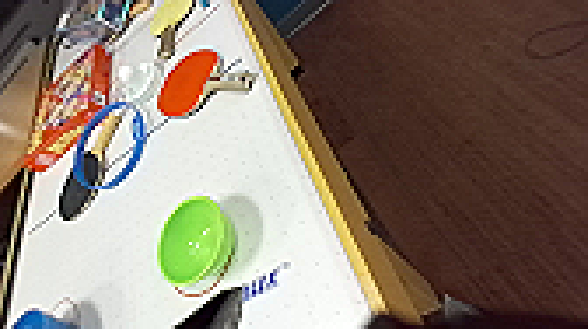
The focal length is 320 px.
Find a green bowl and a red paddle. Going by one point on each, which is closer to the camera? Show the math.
Green bowl: pixel (197, 243), depth ~ 42.9 cm
Red paddle: pixel (197, 78), depth ~ 60.1 cm
Compare the depths: 42.9 < 60.1
Closer: green bowl
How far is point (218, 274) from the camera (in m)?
0.392
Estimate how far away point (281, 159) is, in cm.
41.9
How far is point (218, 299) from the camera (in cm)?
10.6
